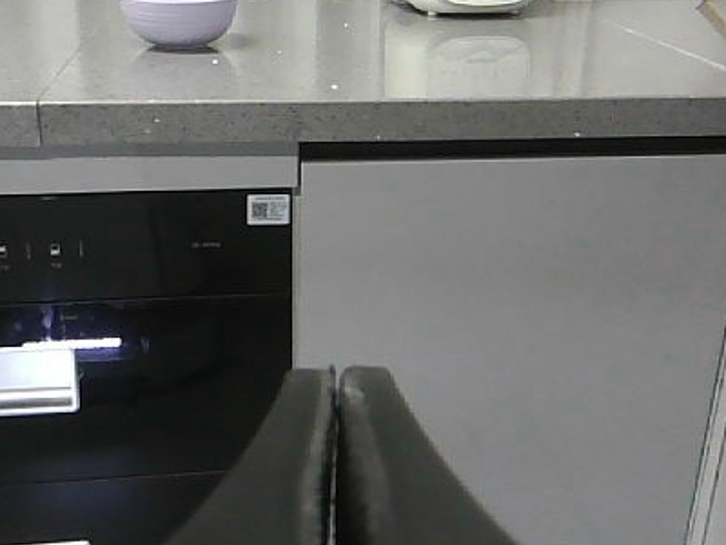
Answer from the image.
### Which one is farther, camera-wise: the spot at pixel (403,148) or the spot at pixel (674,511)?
The spot at pixel (674,511)

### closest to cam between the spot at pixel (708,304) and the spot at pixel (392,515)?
The spot at pixel (392,515)

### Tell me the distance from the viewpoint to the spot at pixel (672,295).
95.1 cm

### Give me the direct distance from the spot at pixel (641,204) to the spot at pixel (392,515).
86.5 cm

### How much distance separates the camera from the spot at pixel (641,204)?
89.9 cm

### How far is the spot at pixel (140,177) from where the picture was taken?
81.8 cm

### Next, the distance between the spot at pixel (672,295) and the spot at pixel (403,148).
33.1 cm

